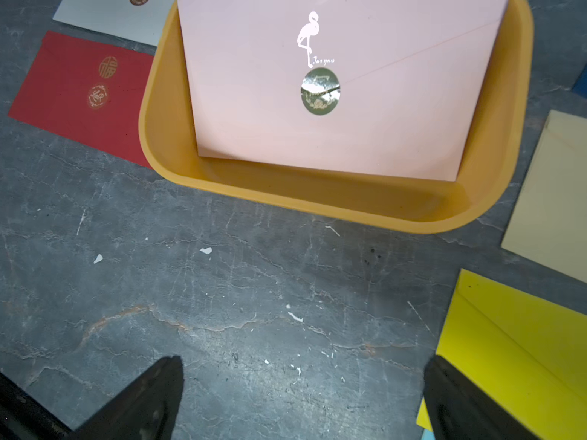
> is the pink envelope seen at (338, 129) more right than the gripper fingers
Yes
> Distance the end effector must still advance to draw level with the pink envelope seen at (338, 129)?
Around 14.4 centimetres
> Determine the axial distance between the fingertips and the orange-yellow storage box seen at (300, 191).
Around 15.0 centimetres
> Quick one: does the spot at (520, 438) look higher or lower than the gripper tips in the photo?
Lower
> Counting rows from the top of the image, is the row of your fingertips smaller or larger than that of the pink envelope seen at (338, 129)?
Larger
